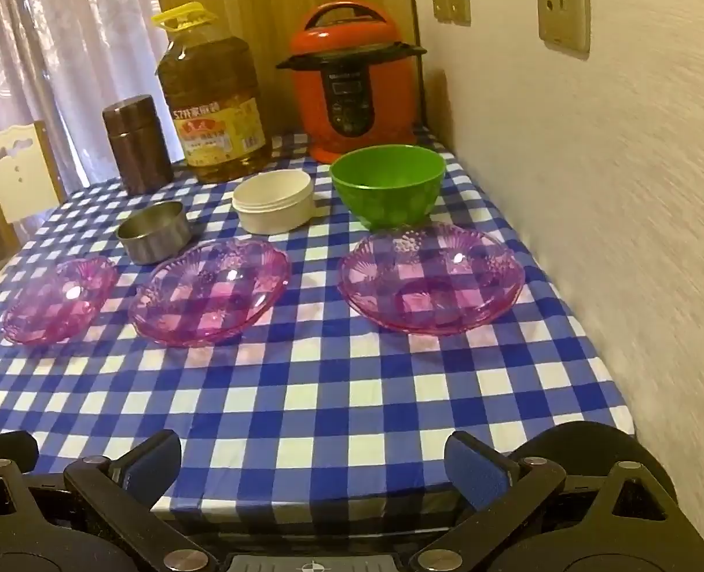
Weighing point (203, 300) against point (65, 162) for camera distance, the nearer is point (203, 300).
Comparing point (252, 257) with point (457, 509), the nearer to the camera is point (457, 509).
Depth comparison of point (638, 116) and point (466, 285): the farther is point (466, 285).
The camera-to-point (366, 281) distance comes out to 46.0 cm.
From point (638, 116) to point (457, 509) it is 33.0 cm.
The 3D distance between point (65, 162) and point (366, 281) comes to 181.3 cm.
